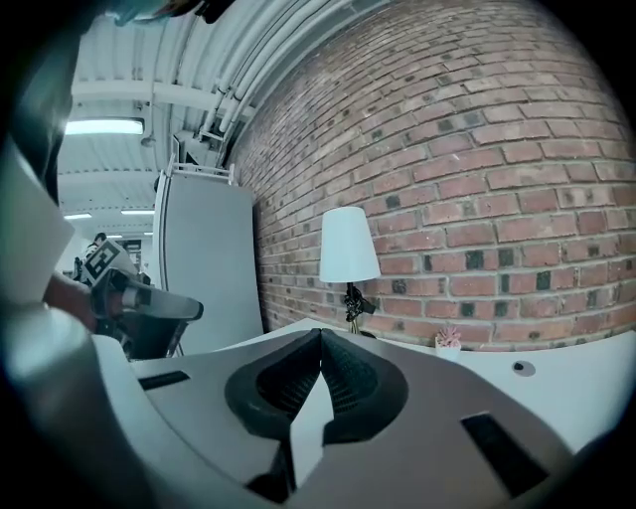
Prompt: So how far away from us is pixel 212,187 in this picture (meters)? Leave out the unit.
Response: 0.704

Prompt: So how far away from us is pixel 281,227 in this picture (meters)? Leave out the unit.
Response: 0.773

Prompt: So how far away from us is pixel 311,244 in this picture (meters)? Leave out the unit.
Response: 0.615

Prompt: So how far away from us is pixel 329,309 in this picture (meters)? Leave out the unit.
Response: 0.564

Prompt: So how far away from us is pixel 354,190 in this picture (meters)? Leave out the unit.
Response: 0.462

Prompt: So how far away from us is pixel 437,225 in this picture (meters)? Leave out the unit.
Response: 0.306

